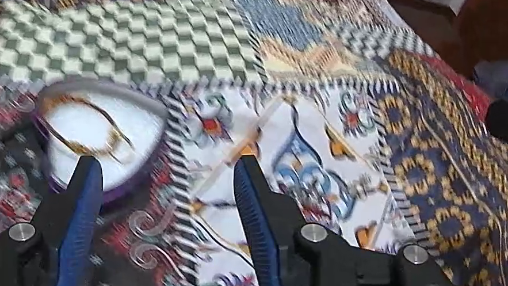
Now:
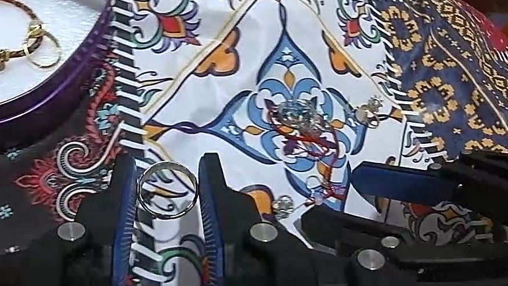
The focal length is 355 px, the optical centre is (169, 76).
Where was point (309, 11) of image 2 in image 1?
[316, 112]
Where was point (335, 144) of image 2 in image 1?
[329, 214]
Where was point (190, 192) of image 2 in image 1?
[222, 248]
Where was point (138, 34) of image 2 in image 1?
[186, 132]
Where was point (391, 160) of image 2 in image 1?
[373, 225]
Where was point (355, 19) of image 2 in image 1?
[355, 113]
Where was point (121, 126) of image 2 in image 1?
[174, 202]
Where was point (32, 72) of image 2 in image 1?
[113, 164]
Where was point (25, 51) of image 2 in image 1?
[108, 150]
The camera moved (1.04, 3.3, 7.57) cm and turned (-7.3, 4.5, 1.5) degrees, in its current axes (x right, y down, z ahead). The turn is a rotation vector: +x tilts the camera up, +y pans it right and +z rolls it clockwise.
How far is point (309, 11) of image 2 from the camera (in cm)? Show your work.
Match in image 1: (316, 112)
Lens distortion: too large to triangulate
Depth ≈ 22.0 cm
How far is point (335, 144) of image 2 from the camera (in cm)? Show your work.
Match in image 1: (329, 214)
Lens distortion: too large to triangulate
Depth ≈ 18.9 cm
